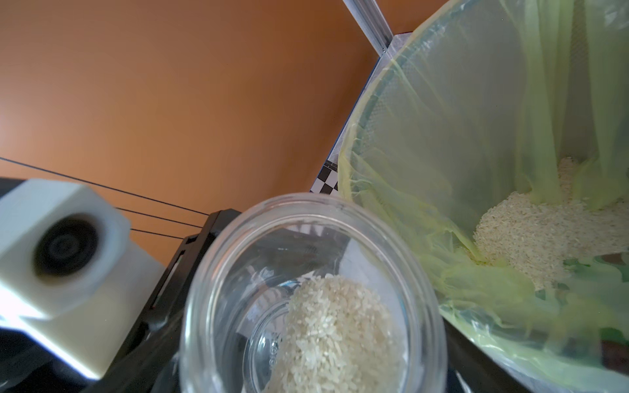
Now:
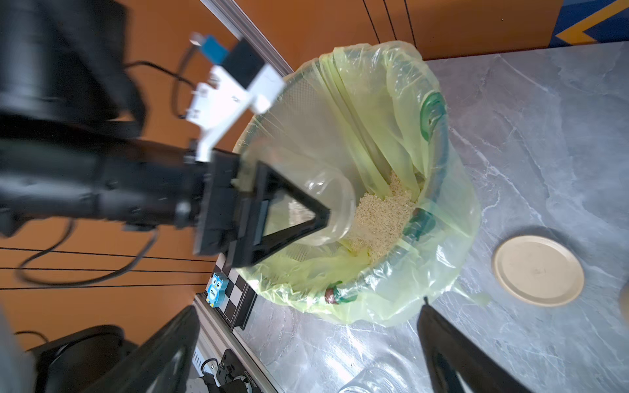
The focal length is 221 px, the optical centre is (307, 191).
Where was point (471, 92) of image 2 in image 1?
out of view
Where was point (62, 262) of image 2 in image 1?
[157, 211]
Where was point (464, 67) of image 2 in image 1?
out of view
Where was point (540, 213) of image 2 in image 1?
out of view
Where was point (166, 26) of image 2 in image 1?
out of view
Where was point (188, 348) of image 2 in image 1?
on the gripper
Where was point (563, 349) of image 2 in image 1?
out of view
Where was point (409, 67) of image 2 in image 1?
out of view
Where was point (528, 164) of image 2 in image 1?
out of view
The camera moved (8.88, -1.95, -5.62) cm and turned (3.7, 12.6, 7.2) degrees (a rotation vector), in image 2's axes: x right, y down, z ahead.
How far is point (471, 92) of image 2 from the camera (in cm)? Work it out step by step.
In image 1: out of view, so can't triangulate
Estimated depth ≈ 39.7 cm
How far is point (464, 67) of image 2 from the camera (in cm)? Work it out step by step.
In image 1: out of view, so can't triangulate
Estimated depth ≈ 41.7 cm
